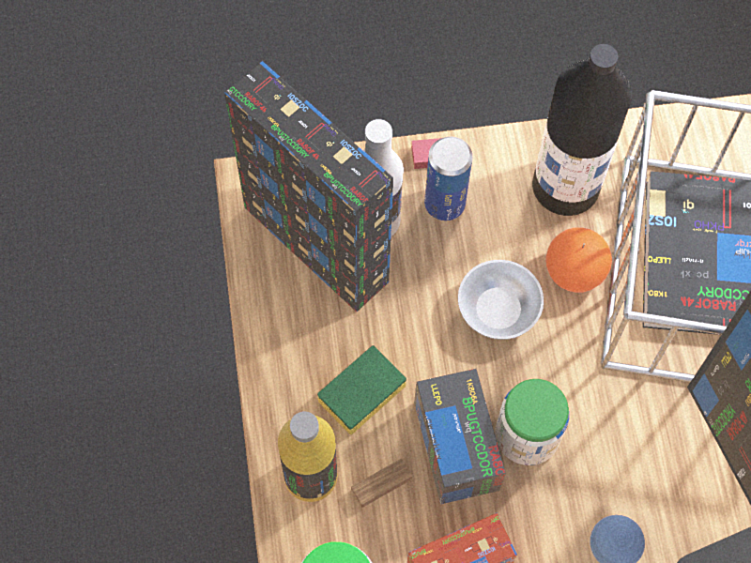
The camera sees the bottle at column 308, row 457 at a depth of 1.51 meters.
Seen from the camera, of the spot at pixel column 193, row 87 and the box at column 458, row 436 the further one is the spot at pixel column 193, row 87.
The camera is separated from the bowl at column 500, row 299 by 1.75 meters.
Relative to the spot at pixel column 502, row 437, the spot at pixel column 444, row 125 is further back by 1.06 meters.
